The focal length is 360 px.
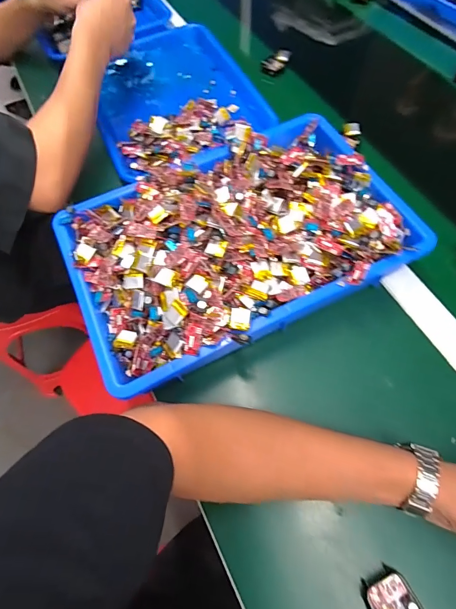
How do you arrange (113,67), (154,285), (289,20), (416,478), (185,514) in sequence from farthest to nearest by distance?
(289,20) → (113,67) → (185,514) → (154,285) → (416,478)

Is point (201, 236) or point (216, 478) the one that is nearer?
point (216, 478)

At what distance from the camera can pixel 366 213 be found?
0.40 metres

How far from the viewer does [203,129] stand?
1.757ft

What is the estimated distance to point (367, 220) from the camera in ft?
1.31

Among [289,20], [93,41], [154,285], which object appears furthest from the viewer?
[289,20]

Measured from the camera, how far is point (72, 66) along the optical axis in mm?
455

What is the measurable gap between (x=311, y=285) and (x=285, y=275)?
0.094 ft

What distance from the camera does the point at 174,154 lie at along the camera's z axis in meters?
0.51

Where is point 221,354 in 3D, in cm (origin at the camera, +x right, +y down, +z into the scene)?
(-0.8, 5.5, 39.6)

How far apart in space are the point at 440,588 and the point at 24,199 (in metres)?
0.59

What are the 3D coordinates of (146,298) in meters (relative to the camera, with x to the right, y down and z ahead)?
(-0.084, -0.006, 0.363)

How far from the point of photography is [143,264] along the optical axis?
357 mm

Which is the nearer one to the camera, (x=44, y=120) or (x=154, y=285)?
(x=154, y=285)

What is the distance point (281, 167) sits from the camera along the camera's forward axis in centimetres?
41.9

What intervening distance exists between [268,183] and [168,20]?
492 millimetres

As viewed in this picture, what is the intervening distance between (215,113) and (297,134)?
157 millimetres

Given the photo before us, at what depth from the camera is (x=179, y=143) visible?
0.52 m

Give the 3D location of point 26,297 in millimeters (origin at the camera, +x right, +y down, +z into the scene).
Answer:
(-374, -13, 658)

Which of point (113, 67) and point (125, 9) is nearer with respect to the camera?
point (125, 9)

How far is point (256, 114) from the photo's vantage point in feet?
1.91

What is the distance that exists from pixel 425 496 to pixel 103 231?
38.8cm

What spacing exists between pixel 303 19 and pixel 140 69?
0.59m
